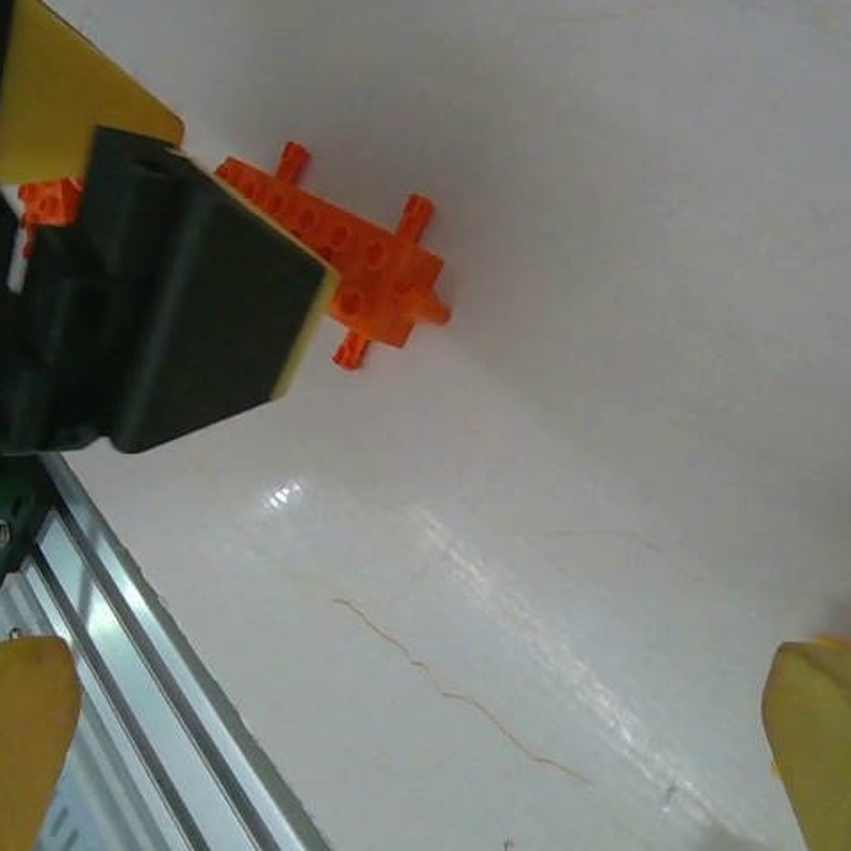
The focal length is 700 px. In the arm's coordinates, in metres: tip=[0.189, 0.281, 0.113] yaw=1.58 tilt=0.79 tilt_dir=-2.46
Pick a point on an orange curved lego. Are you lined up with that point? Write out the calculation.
Orange curved lego: at (385, 293)
Going straight down, the gripper lands at: (631, 599)
Offset right in the image ≈ -0.063 m
Offset up in the image ≈ 0.087 m
Image right, in the arm's axes = (cos(yaw), sin(yaw)) = (cos(1.58), sin(1.58)) = (-0.009, 1.000)
Image up, in the arm's axes = (-sin(yaw), cos(yaw)) = (-1.000, -0.009)
Move = offset right × image right + offset up × image up = -0.063 × (-0.009, 1.000) + 0.087 × (-1.000, -0.009) = (-0.086, -0.064) m
New position = tip + move = (0.189, 0.281) + (-0.086, -0.064) = (0.103, 0.217) m
Length of the move = √((-0.086)² + (-0.064)²) = 0.107 m
Lined up (within 0.02 m)? 0.107 ≥ 0.02, so no
